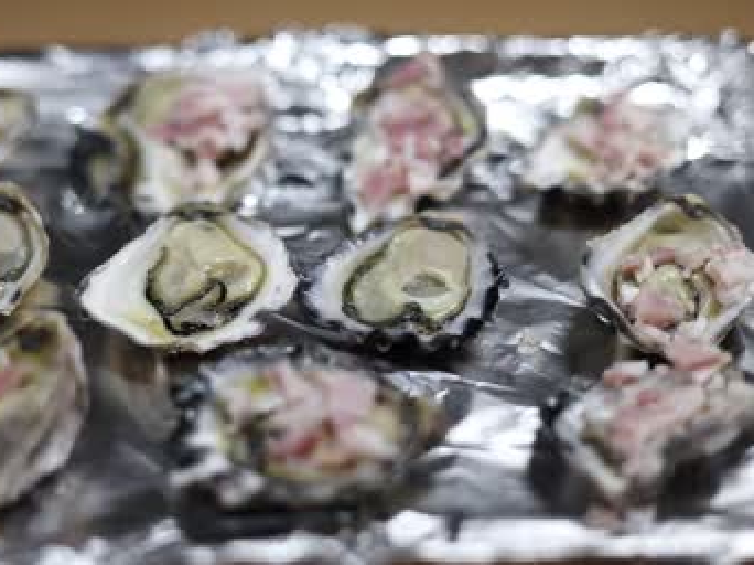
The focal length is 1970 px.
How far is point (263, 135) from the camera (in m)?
0.721
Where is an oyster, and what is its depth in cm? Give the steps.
Position in the image: (298, 433)
Edge pixels: (179, 440), (444, 422)
Apparent span = √((444 - 179)² + (440 - 422)²) = 266 px
Physical span ≈ 8.0 cm
Distance = focal length · physical span / apparent span = 1970 · 8.0 / 266 = 59.2 cm
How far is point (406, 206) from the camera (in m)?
0.687
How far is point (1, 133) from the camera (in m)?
0.721
